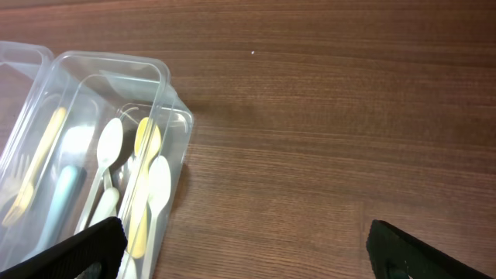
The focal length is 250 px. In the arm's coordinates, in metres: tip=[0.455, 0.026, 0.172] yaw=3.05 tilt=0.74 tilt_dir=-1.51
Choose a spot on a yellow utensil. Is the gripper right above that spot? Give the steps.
Yellow utensil: at (25, 194)
Where the gripper would land: (269, 221)
Offset right in the picture ≈ -0.253 m
Offset up in the picture ≈ 0.024 m
Picture right, in the arm's axes = (cos(yaw), sin(yaw)) = (cos(3.05), sin(3.05)) = (-0.996, 0.091)
Picture up, in the arm's axes = (-sin(yaw), cos(yaw)) = (-0.091, -0.996)
Move = offset right × picture right + offset up × picture up = -0.253 × (-0.996, 0.091) + 0.024 × (-0.091, -0.996) = (0.250, -0.047) m
New position = tip + move = (0.455, 0.026) + (0.250, -0.047) = (0.705, -0.021) m
Distance to move = √(0.250² + (-0.047)²) = 0.254 m
Lined up (within 0.02 m)? 0.254 ≥ 0.02, so no
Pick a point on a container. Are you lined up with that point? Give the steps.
Container: at (98, 87)
Where the gripper would land: (269, 221)
Offset right in the picture ≈ -0.198 m
Offset up in the picture ≈ 0.150 m
Picture right, in the arm's axes = (cos(yaw), sin(yaw)) = (cos(3.05), sin(3.05)) = (-0.996, 0.091)
Picture up, in the arm's axes = (-sin(yaw), cos(yaw)) = (-0.091, -0.996)
Move = offset right × picture right + offset up × picture up = -0.198 × (-0.996, 0.091) + 0.150 × (-0.091, -0.996) = (0.184, -0.167) m
New position = tip + move = (0.455, 0.026) + (0.184, -0.167) = (0.639, -0.141) m
Distance to move = √(0.184² + (-0.167)²) = 0.248 m
Lined up (within 0.02 m)? 0.248 ≥ 0.02, so no
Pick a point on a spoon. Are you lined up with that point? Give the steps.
Spoon: at (112, 134)
Where the gripper would land: (269, 221)
Offset right in the picture ≈ -0.187 m
Offset up in the picture ≈ 0.098 m
Picture right, in the arm's axes = (cos(yaw), sin(yaw)) = (cos(3.05), sin(3.05)) = (-0.996, 0.091)
Picture up, in the arm's axes = (-sin(yaw), cos(yaw)) = (-0.091, -0.996)
Move = offset right × picture right + offset up × picture up = -0.187 × (-0.996, 0.091) + 0.098 × (-0.091, -0.996) = (0.177, -0.115) m
New position = tip + move = (0.455, 0.026) + (0.177, -0.115) = (0.632, -0.089) m
Distance to move = √(0.177² + (-0.115)²) = 0.211 m
Lined up (within 0.02 m)? 0.211 ≥ 0.02, so no
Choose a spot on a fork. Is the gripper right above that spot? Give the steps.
Fork: at (12, 182)
Where the gripper would land: (269, 221)
Offset right in the picture ≈ -0.244 m
Offset up in the picture ≈ 0.034 m
Picture right, in the arm's axes = (cos(yaw), sin(yaw)) = (cos(3.05), sin(3.05)) = (-0.996, 0.091)
Picture up, in the arm's axes = (-sin(yaw), cos(yaw)) = (-0.091, -0.996)
Move = offset right × picture right + offset up × picture up = -0.244 × (-0.996, 0.091) + 0.034 × (-0.091, -0.996) = (0.240, -0.056) m
New position = tip + move = (0.455, 0.026) + (0.240, -0.056) = (0.695, -0.030) m
Distance to move = √(0.240² + (-0.056)²) = 0.246 m
Lined up (within 0.02 m)? 0.246 ≥ 0.02, so no
